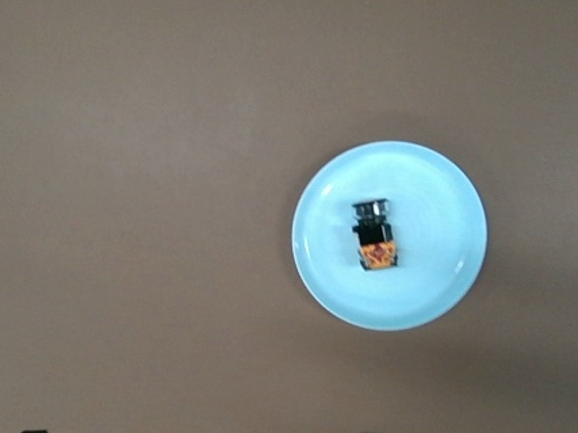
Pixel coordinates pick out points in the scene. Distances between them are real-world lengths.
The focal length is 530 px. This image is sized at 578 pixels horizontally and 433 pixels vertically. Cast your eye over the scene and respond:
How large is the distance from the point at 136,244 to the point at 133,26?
9.08 inches

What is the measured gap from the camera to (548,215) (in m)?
0.536

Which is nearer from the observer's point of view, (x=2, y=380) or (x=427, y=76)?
(x=427, y=76)

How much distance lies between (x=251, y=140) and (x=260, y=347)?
22.1cm

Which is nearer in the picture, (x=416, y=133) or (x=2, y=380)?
(x=416, y=133)

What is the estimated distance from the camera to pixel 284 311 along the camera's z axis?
1.826ft

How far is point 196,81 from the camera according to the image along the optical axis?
0.554 metres

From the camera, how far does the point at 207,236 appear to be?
55.9 centimetres

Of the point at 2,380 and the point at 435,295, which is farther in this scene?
the point at 2,380

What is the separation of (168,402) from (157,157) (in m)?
0.274

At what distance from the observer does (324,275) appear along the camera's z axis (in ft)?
1.787

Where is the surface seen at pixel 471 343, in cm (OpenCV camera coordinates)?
(18.6, 13.0, 54.5)

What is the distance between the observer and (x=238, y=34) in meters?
0.550

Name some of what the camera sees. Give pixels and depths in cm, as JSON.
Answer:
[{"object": "plate", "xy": [437, 204], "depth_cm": 53.4}]

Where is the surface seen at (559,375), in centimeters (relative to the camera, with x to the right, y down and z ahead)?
(27.1, 16.1, 54.0)

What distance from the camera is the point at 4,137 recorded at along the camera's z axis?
571mm

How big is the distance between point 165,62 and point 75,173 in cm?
15.6

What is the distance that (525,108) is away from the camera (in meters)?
0.534
